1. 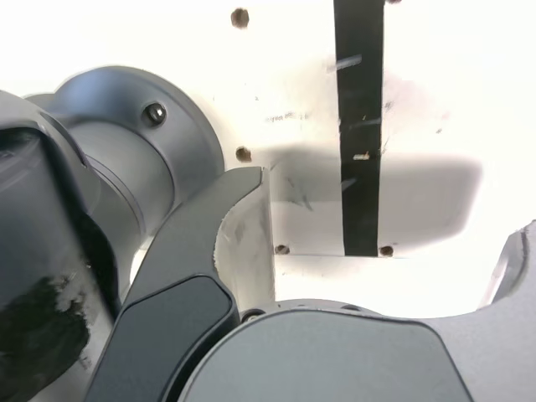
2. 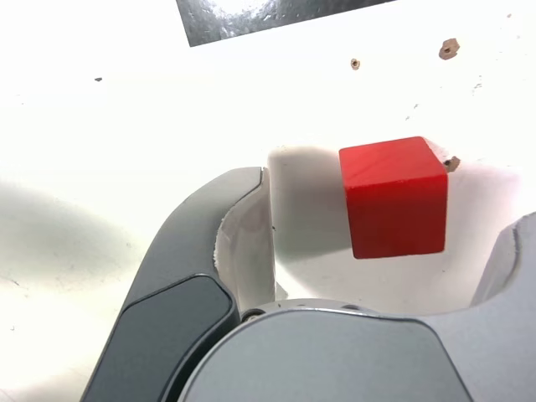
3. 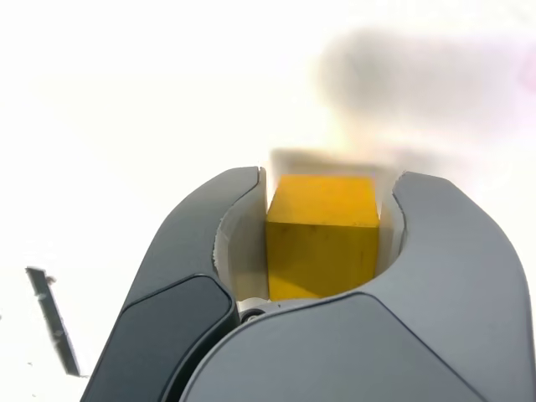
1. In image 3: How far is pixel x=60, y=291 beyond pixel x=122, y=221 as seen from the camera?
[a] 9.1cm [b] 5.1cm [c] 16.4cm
[b] 5.1cm
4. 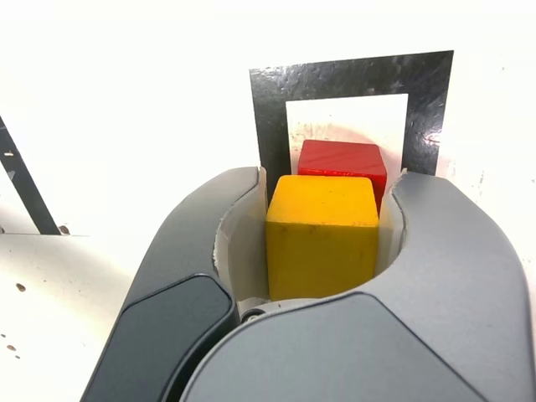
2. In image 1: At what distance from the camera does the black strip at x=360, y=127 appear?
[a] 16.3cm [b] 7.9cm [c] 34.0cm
[a] 16.3cm
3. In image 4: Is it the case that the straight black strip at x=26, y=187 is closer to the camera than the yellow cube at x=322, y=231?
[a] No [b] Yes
[a] No
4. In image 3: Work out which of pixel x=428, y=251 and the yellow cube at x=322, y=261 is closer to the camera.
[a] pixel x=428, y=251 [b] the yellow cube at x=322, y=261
[a] pixel x=428, y=251
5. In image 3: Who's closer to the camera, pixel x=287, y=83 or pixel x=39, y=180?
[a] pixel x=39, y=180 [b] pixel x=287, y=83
[b] pixel x=287, y=83
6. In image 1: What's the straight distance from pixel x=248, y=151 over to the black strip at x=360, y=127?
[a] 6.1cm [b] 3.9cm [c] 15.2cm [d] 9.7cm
[a] 6.1cm
